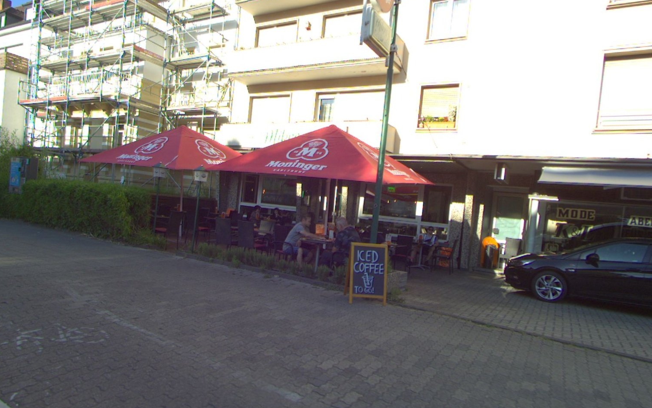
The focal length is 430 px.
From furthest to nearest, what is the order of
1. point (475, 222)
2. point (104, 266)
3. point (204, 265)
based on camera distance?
point (475, 222) > point (204, 265) > point (104, 266)

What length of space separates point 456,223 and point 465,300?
219 inches

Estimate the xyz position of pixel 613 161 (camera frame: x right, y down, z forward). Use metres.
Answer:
(5.92, -0.84, 9.20)

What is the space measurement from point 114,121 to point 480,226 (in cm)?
1636

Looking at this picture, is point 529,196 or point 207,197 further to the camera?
point 207,197

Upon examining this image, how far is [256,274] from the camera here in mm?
7465

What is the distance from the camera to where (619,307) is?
30.2 feet

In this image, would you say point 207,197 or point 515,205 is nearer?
point 515,205

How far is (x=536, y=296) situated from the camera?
9477mm

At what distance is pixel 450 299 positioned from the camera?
801cm

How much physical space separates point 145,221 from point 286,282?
14.9 feet

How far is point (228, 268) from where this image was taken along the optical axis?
25.7 ft

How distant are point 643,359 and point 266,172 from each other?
6224mm

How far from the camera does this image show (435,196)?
724 inches

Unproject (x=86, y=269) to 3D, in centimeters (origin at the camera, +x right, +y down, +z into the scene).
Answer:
(-387, 102, 664)

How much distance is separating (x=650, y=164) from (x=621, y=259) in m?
2.08

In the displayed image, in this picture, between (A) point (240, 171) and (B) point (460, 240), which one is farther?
(B) point (460, 240)

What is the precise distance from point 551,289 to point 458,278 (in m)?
2.72

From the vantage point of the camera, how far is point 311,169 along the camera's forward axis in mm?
8135

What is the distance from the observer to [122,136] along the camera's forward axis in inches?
761

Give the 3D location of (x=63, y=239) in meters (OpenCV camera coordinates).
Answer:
(-6.15, 0.80, 9.61)

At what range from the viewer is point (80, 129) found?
1836 centimetres

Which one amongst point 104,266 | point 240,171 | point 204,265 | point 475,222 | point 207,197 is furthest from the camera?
point 207,197
